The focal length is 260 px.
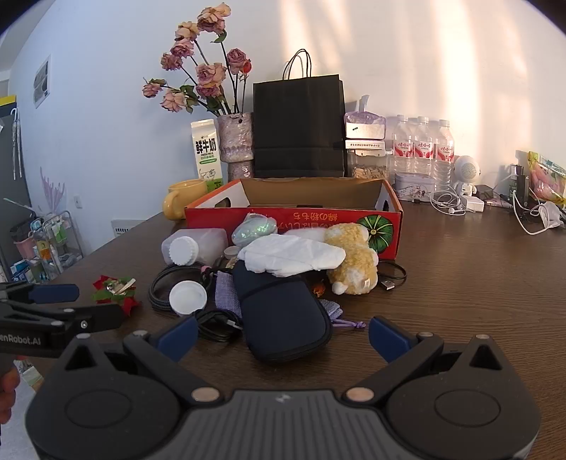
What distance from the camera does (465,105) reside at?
0.541 meters

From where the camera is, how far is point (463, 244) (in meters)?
0.380

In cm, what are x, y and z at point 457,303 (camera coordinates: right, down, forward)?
(20.1, 5.6, 25.4)

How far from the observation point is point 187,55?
20.23 inches

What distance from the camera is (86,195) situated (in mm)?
1228

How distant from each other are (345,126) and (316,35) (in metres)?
0.348

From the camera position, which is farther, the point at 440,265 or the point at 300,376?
the point at 440,265

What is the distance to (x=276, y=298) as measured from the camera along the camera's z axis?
0.235 m

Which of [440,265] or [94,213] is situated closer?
[440,265]

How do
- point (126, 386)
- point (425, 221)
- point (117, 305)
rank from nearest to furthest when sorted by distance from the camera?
point (126, 386) < point (117, 305) < point (425, 221)

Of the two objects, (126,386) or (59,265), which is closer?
(126,386)

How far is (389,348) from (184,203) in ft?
1.819

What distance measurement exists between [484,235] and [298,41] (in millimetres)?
737

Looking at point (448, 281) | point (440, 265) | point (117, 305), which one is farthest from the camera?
point (440, 265)

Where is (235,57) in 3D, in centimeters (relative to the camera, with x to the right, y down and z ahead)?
(-12.6, -51.1, 52.8)

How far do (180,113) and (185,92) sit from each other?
10.18 inches

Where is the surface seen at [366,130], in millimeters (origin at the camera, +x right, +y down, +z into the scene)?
(202, -305, 572)

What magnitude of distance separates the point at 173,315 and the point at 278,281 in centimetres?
13.1

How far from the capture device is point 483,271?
0.302m

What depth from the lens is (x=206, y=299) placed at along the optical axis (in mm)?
268

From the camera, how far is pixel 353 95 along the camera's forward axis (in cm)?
65.1

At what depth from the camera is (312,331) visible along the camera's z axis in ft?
0.675

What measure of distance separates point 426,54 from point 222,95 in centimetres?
61.1
